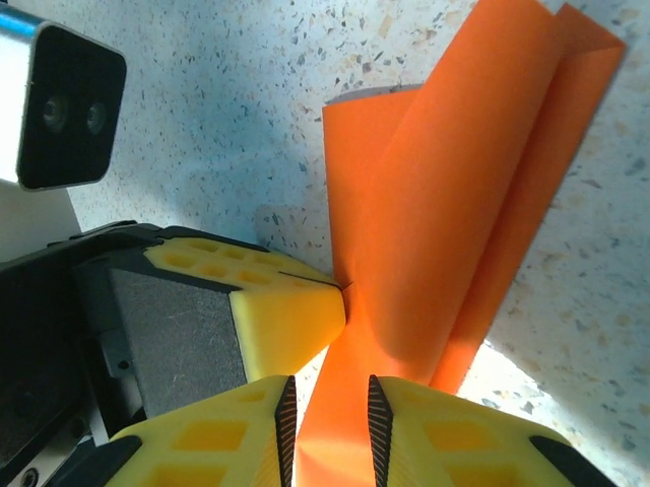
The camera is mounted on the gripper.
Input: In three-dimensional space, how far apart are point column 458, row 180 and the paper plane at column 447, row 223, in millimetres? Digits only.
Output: 11
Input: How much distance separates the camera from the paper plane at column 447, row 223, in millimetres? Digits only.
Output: 95
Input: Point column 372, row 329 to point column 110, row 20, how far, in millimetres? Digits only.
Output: 256
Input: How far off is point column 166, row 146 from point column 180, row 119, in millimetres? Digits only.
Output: 25
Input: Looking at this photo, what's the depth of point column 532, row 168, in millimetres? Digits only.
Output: 85
